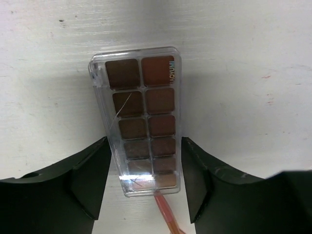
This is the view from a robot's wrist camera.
width (the brown eyeshadow palette at 141,119) (cm)	5
Distance (the coral applicator at 166,217, the brown eyeshadow palette at 141,119) (cm)	14
